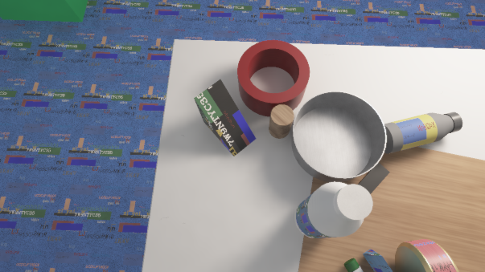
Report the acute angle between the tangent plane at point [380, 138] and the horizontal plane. 86°
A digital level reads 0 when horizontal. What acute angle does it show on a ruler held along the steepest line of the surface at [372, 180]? 0°
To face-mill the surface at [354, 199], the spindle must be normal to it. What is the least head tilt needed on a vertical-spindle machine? 0°
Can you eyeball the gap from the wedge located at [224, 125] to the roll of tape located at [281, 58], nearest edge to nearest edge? 24 millimetres
